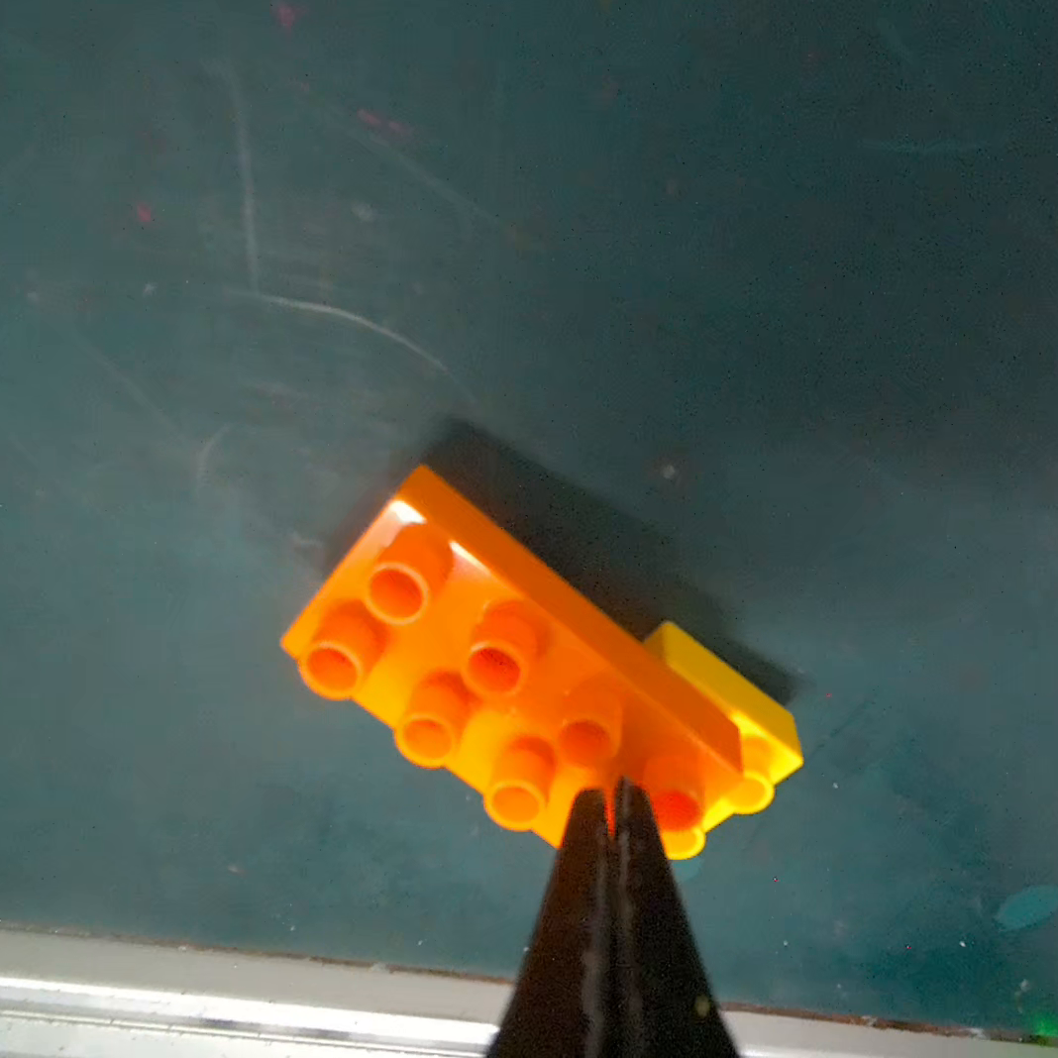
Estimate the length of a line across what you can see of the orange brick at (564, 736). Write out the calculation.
Actual size ≈ 6.4 cm
Edge pixels: (345, 558), (701, 848)
Apparent size = sqrt((701 - 345)^2 + (848 - 558)^2) = 459 px
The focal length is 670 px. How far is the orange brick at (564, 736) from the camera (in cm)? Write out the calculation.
Distance from the camera = focal length * actual size / apparent size = 670 * 6.4 / 459 = 9.3 cm
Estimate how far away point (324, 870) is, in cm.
14.7
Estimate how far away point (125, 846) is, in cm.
14.3
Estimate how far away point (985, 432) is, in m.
0.10
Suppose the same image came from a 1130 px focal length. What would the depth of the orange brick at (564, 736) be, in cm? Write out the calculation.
Distance from the camera = focal length * actual size / apparent size = 1130 * 6.4 / 459 = 15.8 cm
